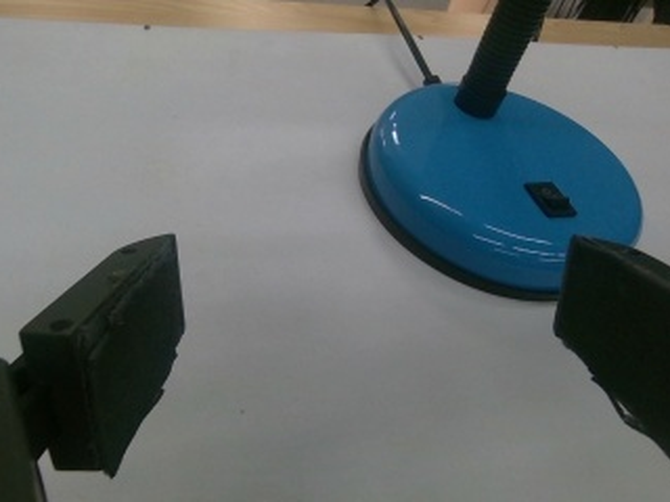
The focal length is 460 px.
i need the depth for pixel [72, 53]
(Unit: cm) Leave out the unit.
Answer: 26.1
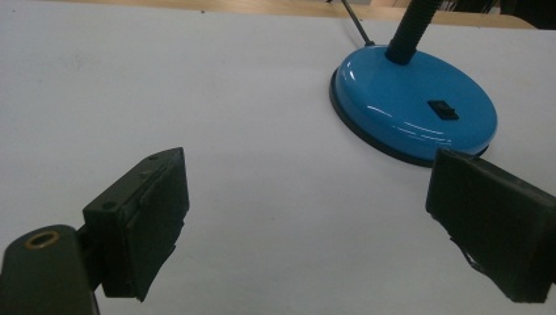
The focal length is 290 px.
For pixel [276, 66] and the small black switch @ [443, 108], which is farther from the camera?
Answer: pixel [276, 66]
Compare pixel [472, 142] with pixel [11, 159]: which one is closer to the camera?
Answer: pixel [11, 159]
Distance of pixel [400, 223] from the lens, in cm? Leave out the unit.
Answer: 17.9
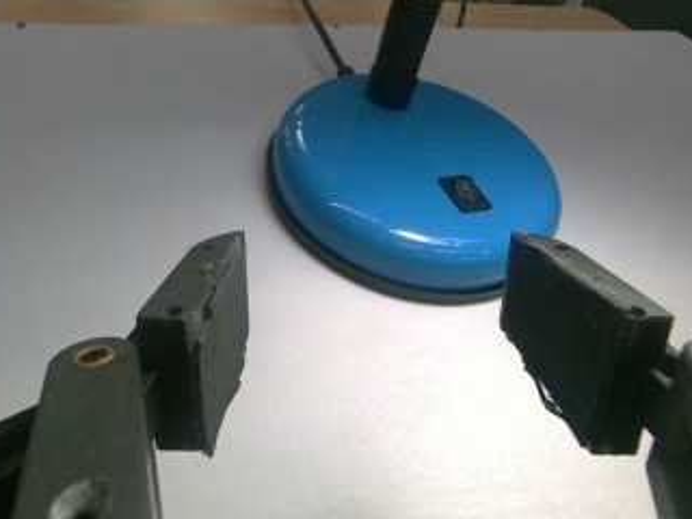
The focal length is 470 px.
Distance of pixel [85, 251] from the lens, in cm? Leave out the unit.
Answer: 17.3
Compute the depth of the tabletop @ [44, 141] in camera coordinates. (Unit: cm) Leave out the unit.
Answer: 20.6
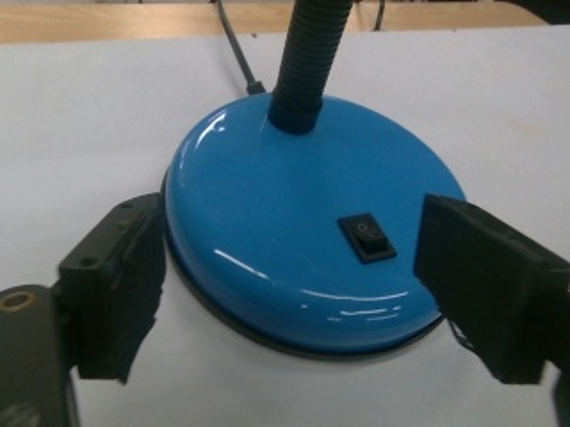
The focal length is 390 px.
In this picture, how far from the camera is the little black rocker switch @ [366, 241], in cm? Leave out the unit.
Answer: 14.8
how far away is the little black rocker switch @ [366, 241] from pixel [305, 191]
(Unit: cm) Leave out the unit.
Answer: 3.3
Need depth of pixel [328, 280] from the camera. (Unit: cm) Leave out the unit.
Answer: 14.0
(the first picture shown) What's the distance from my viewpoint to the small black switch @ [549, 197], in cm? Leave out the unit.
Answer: 20.4
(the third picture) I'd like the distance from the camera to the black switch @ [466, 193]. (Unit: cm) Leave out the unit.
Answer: 20.1
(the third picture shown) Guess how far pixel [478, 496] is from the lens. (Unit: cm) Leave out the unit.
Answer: 14.7
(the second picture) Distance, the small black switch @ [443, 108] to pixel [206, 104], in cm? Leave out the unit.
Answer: 18.3
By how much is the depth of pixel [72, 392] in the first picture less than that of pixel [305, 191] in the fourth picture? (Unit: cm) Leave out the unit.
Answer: 10.2
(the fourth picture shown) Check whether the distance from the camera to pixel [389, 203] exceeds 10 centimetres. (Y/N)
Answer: Y
